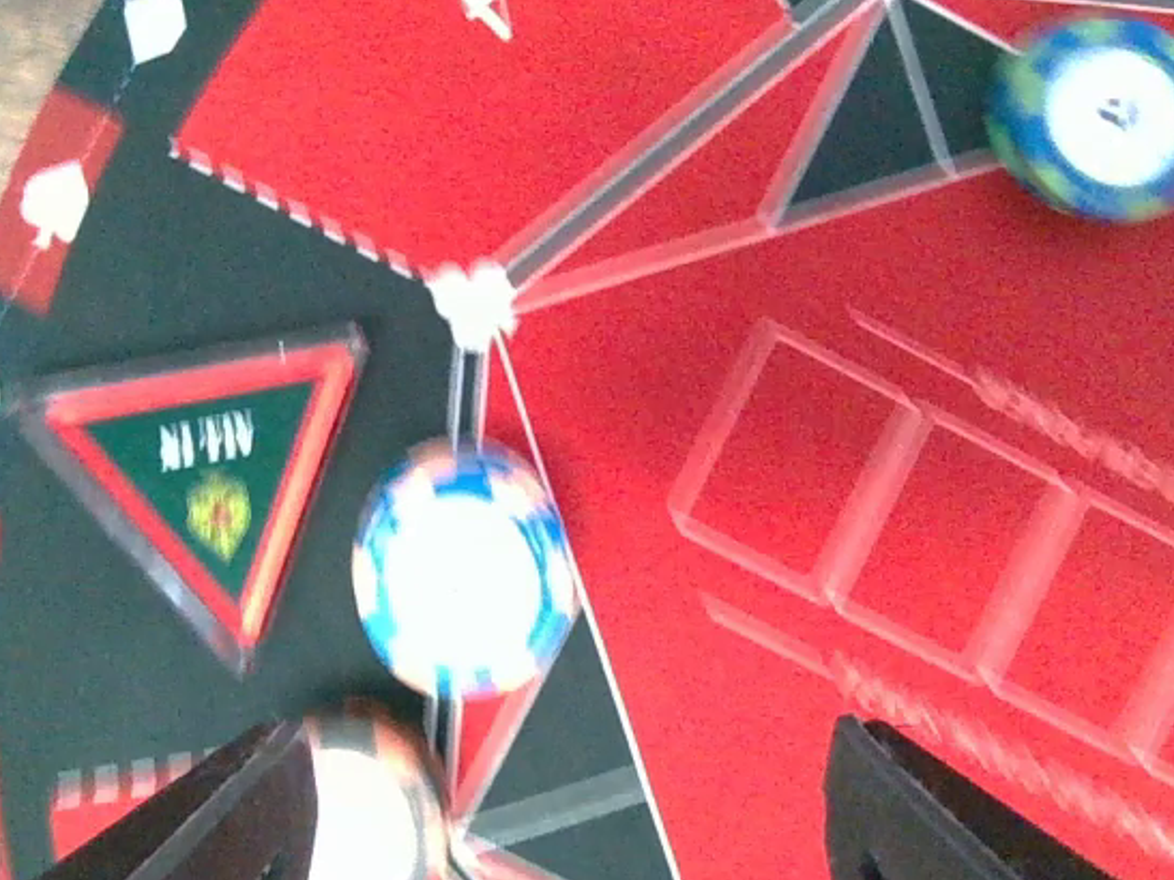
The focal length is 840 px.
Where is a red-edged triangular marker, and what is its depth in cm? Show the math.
Position in the image: (196, 456)
Edges: (26, 401), (305, 502)
Size in the image = sqrt((305 - 26)^2 + (502 - 401)^2) = 297 px
Real size ≈ 6.1 cm
Depth = focal length * real size / size in the image = 840 * 6.1 / 297 = 17.3 cm
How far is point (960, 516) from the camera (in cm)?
17.5
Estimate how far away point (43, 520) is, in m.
0.169
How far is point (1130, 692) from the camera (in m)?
0.176
